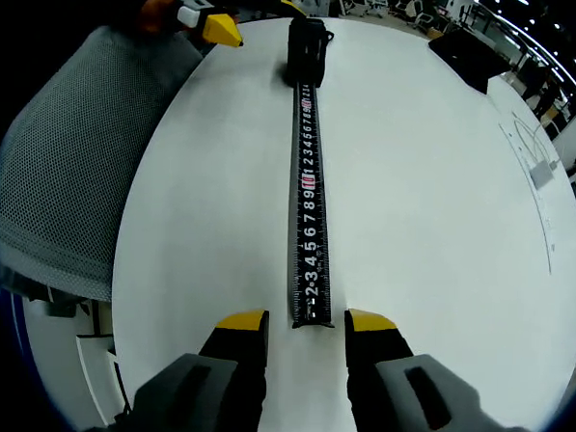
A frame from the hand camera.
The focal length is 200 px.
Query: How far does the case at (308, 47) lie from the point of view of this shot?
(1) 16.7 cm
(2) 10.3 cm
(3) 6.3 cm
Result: 1
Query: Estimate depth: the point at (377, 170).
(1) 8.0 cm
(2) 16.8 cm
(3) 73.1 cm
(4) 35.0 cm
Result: 2
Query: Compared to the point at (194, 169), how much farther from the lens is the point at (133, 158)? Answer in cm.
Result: 2.7 cm
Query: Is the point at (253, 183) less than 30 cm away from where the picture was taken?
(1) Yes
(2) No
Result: 1
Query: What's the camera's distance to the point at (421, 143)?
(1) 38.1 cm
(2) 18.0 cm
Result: 2
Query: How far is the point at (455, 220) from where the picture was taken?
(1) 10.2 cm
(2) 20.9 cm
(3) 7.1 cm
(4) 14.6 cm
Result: 4
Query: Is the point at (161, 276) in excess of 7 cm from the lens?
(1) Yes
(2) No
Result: 1
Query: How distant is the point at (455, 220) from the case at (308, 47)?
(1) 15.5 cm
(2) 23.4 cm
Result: 2
